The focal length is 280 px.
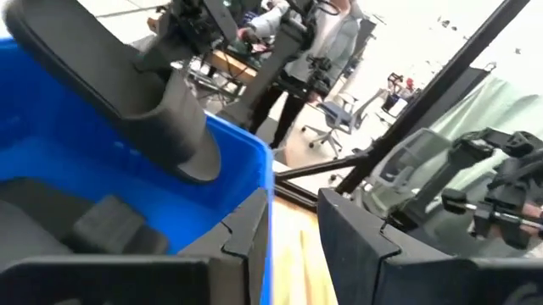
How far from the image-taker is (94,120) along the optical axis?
1.665ft

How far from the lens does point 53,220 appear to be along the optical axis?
0.41 meters

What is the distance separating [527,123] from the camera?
90.07 inches

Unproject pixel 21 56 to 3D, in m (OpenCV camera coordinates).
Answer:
(-0.345, -0.135, 0.374)

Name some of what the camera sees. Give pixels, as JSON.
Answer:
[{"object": "tilted black slide", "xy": [127, 76]}]

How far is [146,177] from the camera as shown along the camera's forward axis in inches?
22.36

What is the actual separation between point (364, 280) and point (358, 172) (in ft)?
2.37

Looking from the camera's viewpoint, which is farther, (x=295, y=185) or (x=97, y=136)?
(x=295, y=185)

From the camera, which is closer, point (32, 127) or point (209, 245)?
point (209, 245)

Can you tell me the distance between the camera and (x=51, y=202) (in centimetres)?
43.0

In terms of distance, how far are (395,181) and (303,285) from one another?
2377mm

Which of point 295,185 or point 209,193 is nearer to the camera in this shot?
point 209,193

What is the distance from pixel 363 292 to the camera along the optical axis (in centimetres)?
6.6

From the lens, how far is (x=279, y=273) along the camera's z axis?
59.0 centimetres

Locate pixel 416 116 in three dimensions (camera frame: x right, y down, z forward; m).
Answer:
(0.349, -0.094, 0.668)

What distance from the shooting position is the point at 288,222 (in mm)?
739

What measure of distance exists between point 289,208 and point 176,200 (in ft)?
1.10

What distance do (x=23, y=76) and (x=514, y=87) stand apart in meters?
3.31
